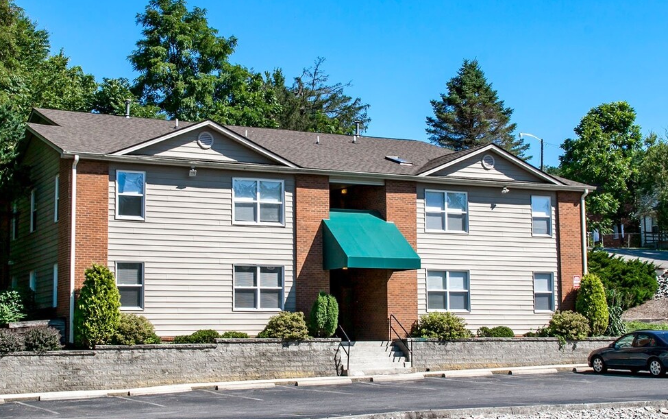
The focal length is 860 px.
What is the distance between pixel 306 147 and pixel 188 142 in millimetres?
6277

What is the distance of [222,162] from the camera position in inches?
1057

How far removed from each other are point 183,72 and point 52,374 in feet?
98.0

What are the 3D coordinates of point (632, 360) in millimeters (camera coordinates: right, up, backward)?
(8857, -4479, -25711)

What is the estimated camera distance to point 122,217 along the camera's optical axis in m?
25.6

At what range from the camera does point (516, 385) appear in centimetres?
2250

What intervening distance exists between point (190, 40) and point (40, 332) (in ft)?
95.6

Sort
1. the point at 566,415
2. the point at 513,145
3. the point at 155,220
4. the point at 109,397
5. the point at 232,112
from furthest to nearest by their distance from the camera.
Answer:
the point at 513,145 > the point at 232,112 > the point at 155,220 > the point at 109,397 > the point at 566,415

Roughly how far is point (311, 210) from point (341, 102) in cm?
4362

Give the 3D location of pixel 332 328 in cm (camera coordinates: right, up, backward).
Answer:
(-4, -366, -2663)

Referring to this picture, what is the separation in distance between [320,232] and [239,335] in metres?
4.55

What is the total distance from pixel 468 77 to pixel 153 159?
52244 millimetres

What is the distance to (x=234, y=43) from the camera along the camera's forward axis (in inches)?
1963

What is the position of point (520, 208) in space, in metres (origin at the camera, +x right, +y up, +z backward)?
(6.81, 0.03, -31.60)

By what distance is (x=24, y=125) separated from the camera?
29842mm

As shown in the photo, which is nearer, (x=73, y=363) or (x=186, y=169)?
(x=73, y=363)

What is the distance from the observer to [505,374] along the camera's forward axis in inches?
1042

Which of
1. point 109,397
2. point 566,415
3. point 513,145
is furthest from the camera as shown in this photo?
point 513,145

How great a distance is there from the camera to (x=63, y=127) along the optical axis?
28290 mm

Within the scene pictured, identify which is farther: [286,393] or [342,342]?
[342,342]

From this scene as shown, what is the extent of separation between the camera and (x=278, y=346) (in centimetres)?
2523

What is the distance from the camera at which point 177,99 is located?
47.8 meters
